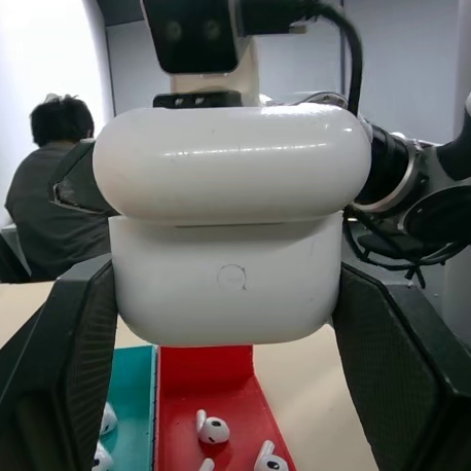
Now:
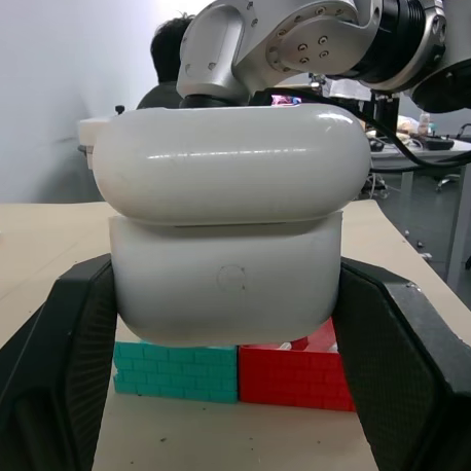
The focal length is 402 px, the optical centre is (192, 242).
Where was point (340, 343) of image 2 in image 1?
on the gripper
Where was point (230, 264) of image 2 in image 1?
moved
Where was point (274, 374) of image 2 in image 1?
out of view
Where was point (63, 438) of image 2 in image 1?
on the gripper
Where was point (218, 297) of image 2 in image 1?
moved
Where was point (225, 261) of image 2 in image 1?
moved
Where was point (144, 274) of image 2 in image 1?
moved
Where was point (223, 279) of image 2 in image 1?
moved
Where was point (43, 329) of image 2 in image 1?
on the gripper
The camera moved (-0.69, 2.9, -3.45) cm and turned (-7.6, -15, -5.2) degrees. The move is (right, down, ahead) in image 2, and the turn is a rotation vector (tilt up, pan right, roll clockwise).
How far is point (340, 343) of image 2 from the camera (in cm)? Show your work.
In image 1: it moves with the camera, so can't triangulate
Estimated depth ≈ 8.8 cm
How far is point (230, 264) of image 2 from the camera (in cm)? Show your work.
In image 1: it moved, so can't triangulate
Estimated depth ≈ 8.2 cm
